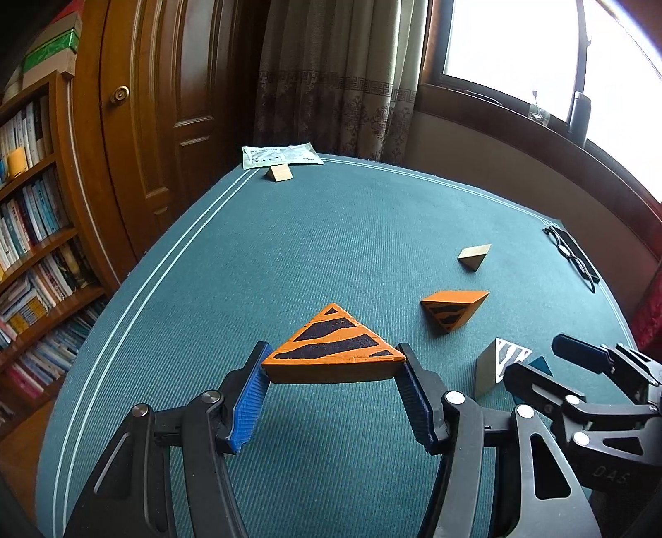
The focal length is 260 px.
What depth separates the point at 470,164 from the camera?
2.239ft

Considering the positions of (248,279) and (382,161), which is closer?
(248,279)

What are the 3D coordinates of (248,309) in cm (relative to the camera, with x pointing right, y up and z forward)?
(-6.5, -2.3, 19.2)

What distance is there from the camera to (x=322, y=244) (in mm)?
261

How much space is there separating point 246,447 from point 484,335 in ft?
0.683

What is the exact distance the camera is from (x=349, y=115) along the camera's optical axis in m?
0.735

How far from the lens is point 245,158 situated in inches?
16.43

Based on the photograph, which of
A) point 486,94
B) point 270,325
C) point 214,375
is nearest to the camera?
point 214,375

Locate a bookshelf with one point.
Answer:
[33, 232]

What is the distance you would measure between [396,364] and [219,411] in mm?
70

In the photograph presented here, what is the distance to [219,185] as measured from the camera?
0.339m

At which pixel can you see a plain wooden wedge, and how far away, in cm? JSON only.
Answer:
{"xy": [474, 255], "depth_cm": 25.4}

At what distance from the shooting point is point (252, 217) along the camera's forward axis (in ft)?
0.932

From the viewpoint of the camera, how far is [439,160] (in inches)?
29.61

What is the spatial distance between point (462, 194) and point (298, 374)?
46.9cm

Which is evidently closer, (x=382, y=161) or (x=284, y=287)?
(x=284, y=287)

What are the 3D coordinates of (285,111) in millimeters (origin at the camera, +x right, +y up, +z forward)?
(-171, 629, 791)

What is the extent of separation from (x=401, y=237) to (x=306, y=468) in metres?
0.253

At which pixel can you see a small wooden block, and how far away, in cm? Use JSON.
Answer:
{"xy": [279, 172], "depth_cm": 36.4}

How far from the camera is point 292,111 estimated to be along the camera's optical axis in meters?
0.789
